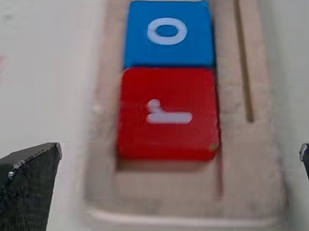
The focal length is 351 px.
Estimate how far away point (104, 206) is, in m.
0.10
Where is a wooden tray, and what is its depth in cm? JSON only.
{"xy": [254, 172], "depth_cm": 10.6}
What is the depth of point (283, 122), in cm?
11.4
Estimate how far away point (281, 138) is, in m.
0.11
